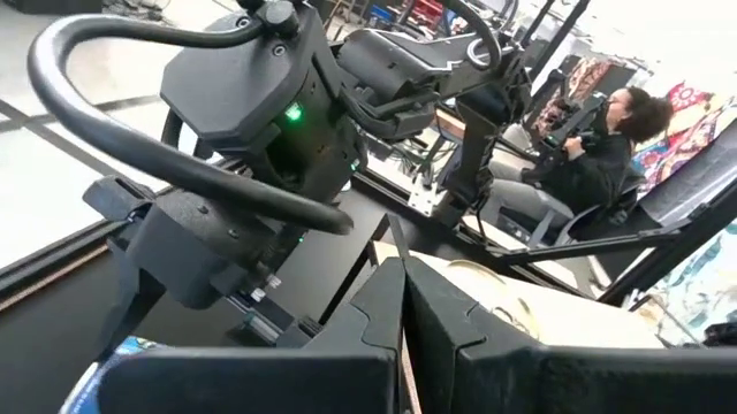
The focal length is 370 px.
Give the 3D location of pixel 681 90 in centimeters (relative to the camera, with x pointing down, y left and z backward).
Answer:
(-114.4, -295.2, -351.6)

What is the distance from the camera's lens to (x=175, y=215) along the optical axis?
0.17 m

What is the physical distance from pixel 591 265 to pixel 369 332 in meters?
3.95

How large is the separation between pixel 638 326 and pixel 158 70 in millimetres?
3021

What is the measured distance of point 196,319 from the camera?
37.1 centimetres

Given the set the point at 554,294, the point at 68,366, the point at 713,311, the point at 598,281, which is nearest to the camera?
the point at 68,366

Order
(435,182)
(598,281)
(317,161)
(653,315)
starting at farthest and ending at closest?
1. (598,281)
2. (653,315)
3. (435,182)
4. (317,161)

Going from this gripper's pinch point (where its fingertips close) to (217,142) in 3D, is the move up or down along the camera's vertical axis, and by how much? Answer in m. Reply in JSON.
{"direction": "up", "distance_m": 0.049}

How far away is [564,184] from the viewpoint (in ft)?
6.30

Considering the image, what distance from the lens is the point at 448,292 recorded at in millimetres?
78

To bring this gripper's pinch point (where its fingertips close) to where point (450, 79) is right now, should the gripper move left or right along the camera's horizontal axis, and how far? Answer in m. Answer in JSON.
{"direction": "right", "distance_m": 0.052}

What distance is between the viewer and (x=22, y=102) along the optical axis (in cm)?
172.0

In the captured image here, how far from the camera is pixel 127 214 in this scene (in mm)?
214

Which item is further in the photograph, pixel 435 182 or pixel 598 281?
pixel 598 281

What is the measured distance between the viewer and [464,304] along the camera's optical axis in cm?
7.2

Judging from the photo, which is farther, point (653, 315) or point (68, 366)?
point (653, 315)

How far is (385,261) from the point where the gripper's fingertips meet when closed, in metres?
0.01

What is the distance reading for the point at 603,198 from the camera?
184.9 centimetres

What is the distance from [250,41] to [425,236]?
57.3cm

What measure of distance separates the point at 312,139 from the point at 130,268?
135 millimetres

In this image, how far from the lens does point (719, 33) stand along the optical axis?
10.722 ft

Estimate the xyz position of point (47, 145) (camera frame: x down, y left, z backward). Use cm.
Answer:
(-28.0, 139.4, -159.4)

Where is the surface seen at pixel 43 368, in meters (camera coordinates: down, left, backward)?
(0.121, 0.251, -0.283)

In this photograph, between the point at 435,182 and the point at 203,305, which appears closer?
the point at 203,305

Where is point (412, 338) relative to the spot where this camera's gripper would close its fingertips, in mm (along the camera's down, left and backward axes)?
(11, 0, 23)

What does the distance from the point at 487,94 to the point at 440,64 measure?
0.19 meters
